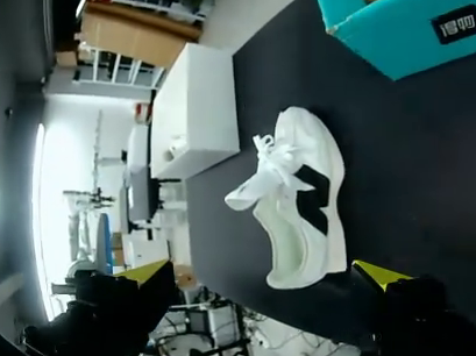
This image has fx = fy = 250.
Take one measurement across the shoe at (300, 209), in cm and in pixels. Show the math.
Real span ≈ 24.1 cm
Edges: (263, 138), (332, 272)
Apparent span = √((332 − 263)² + (272 − 138)²) = 151 px
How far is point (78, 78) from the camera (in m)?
3.802
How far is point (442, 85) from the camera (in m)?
0.241
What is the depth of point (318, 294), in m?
0.404
